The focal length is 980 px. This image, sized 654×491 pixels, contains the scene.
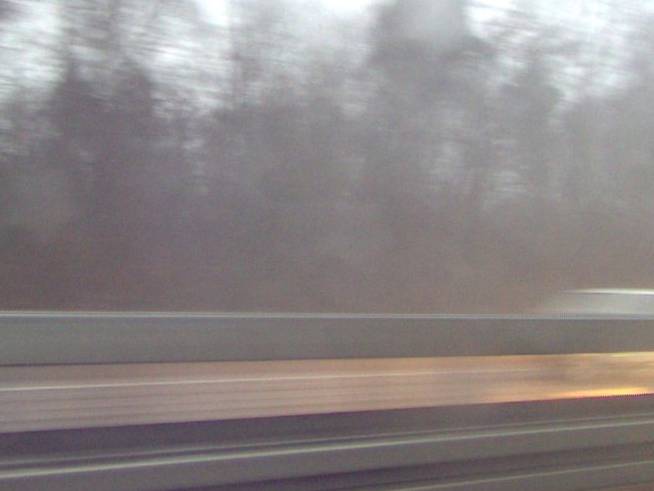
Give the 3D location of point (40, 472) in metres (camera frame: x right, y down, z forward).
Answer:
(-1.03, 0.78, 3.40)

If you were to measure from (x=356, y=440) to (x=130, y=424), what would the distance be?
99 cm

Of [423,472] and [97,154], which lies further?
[97,154]

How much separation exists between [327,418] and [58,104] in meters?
36.4

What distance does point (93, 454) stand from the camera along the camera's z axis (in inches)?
151

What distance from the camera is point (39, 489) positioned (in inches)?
127

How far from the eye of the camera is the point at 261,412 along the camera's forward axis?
434 centimetres

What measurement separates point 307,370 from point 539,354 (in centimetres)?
138

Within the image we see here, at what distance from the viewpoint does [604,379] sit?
620cm

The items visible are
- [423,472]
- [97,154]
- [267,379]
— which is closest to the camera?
[267,379]

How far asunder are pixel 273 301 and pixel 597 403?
261cm

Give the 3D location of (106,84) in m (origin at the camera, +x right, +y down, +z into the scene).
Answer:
(-9.68, -6.77, 42.36)

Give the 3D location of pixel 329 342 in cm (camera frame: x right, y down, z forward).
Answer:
(0, 40, 427)

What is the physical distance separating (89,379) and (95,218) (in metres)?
40.0

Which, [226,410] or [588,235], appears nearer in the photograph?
[226,410]

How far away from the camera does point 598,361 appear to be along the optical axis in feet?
19.5

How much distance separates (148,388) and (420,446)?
1.21 meters

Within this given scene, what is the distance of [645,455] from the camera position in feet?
17.8

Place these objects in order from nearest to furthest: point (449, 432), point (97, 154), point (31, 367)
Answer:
point (31, 367) → point (449, 432) → point (97, 154)

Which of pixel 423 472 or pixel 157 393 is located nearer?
pixel 157 393

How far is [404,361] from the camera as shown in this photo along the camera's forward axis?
187 inches

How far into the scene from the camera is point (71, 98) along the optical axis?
127 ft

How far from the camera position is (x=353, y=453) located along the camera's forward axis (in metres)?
4.11
